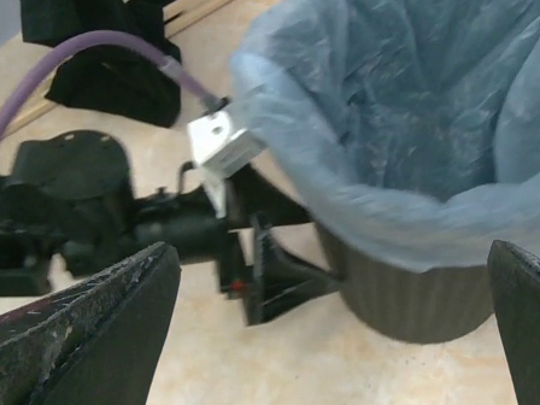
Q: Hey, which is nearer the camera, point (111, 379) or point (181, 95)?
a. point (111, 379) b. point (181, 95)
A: a
